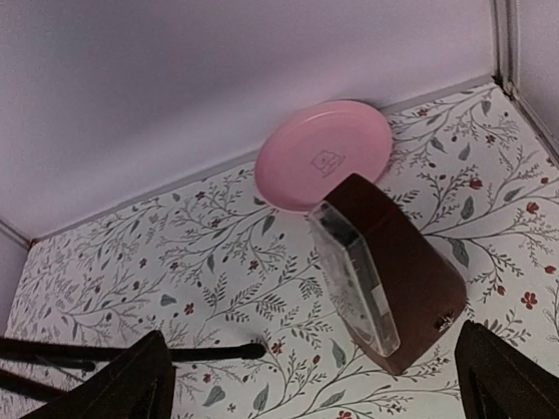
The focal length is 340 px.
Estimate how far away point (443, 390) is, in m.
0.251
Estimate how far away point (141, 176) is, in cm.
59.5
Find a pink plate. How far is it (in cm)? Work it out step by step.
Pixel: (333, 140)
Edges: (256, 182), (388, 124)
Apparent size = √((388 - 256)² + (182 - 124)²) = 144 px
True size ≈ 19.9 cm
Depth = focal length × true size / apparent size = 340 × 19.9 / 144 = 47.0 cm
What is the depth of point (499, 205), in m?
0.342
